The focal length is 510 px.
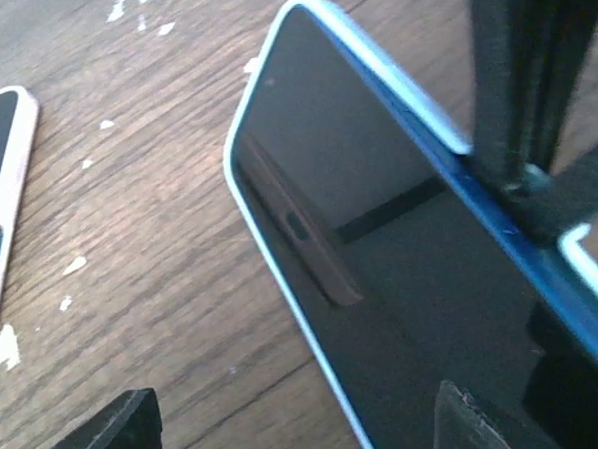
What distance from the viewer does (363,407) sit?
0.137 metres

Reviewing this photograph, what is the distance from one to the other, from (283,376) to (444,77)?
12.7cm

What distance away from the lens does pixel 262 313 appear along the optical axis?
0.172 meters

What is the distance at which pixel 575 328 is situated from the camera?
0.289 ft

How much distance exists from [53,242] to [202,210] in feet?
0.237

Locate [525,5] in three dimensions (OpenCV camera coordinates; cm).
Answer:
(4.1, -4.0, 9.2)

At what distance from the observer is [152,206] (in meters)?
0.211

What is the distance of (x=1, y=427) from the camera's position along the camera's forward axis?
0.598 feet

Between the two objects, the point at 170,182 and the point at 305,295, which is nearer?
the point at 305,295

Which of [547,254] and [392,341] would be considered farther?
[392,341]

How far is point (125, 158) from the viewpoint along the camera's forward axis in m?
0.229

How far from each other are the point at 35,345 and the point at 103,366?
0.116 ft

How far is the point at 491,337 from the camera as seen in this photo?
0.102 m

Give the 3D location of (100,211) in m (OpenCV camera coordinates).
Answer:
(-0.086, -0.006, 0.218)

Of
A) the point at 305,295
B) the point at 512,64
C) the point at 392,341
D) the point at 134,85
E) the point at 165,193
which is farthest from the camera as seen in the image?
the point at 134,85

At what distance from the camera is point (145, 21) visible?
27.6cm

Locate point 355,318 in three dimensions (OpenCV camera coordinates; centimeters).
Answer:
(1.5, 2.6, 13.7)

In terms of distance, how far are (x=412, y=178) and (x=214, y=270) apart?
0.094 m

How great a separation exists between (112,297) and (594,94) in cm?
19.0

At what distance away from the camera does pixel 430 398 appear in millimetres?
116

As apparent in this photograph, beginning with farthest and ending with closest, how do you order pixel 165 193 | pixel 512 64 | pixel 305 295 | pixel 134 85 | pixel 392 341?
pixel 134 85
pixel 165 193
pixel 305 295
pixel 392 341
pixel 512 64

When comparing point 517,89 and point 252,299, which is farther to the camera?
point 252,299

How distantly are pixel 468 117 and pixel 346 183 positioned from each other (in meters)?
0.075
